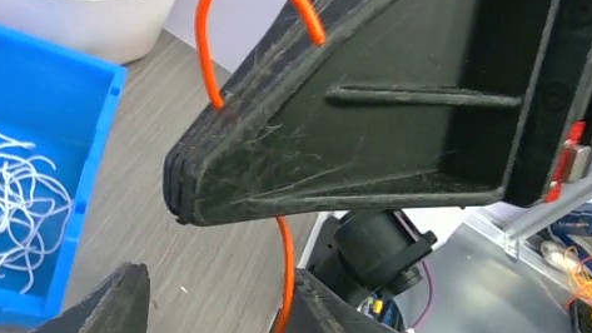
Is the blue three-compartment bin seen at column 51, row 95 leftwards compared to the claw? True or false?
true
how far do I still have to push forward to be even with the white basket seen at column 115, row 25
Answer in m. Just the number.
0.409
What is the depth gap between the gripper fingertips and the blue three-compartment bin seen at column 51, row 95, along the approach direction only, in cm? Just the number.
32.0
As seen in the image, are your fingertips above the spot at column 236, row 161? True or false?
false
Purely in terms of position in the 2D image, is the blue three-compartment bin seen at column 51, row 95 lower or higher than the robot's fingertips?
higher
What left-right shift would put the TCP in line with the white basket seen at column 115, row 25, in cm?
11.1 left
